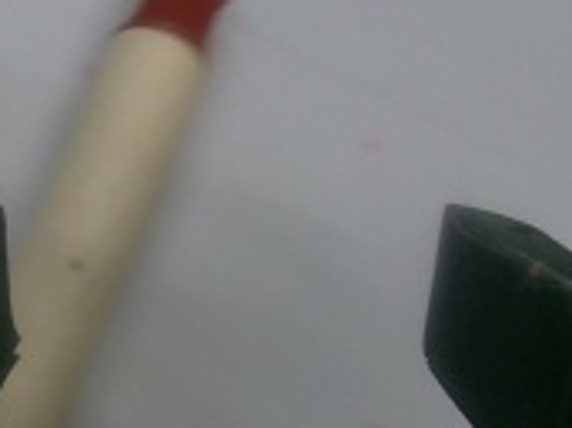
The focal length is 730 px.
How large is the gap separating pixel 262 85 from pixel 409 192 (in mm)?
50

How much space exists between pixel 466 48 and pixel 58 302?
14.8cm

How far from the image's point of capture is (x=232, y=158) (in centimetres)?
18.6

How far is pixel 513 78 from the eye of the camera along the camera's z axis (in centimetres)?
23.9

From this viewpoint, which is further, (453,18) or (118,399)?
(453,18)

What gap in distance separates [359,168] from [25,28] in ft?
0.310

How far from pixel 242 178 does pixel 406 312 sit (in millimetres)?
54

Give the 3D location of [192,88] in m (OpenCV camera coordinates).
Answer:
(-0.024, -0.032, 0.186)

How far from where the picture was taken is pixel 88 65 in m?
0.178

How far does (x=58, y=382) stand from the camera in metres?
0.148

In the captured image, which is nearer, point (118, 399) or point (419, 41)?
point (118, 399)

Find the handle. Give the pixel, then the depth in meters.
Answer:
[102,219], 0.164 meters

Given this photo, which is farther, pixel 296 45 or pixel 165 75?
pixel 296 45

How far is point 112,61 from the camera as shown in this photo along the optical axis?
17.9 centimetres

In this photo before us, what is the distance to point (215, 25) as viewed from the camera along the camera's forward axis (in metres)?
0.198

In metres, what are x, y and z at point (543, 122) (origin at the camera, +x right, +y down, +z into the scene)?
(0.077, -0.028, 0.238)

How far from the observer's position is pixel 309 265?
18.5 centimetres

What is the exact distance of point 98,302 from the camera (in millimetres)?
157
